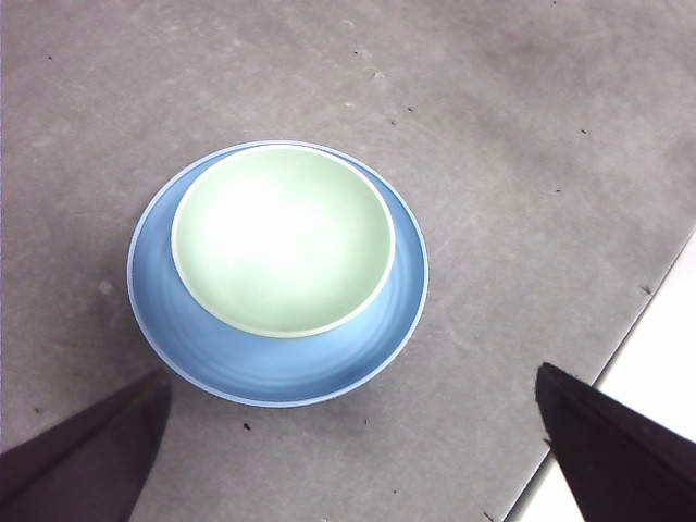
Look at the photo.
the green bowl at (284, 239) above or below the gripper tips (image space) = above
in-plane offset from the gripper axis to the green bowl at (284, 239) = 5.2 cm left; 3.6 cm down
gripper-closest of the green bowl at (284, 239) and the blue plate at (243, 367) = blue plate
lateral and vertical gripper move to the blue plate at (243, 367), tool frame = 6.9 cm left; 9.2 cm down
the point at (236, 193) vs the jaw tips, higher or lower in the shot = higher
